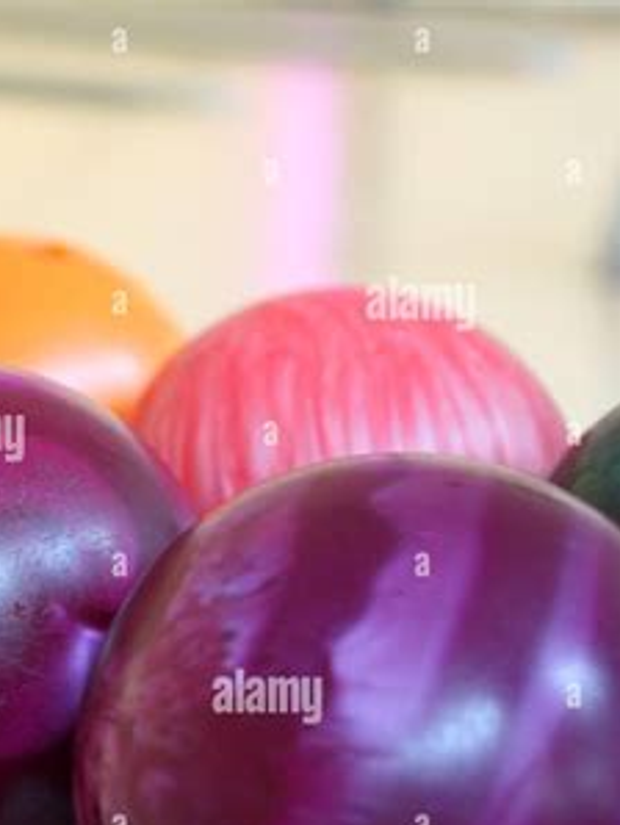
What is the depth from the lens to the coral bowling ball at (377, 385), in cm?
156.4
